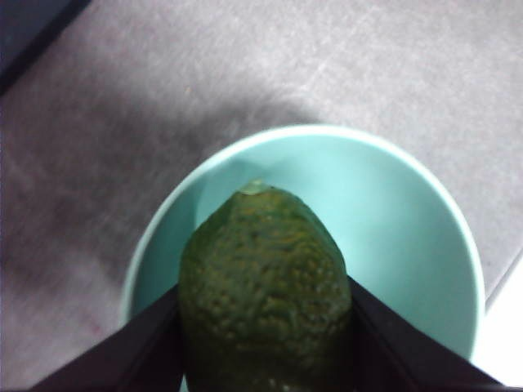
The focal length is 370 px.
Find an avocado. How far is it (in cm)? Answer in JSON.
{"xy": [264, 291], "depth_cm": 8.7}
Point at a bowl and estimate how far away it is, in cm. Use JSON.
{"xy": [400, 232], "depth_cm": 15.2}
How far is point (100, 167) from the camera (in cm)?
16.3
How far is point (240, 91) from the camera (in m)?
0.175
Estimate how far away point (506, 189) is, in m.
0.199
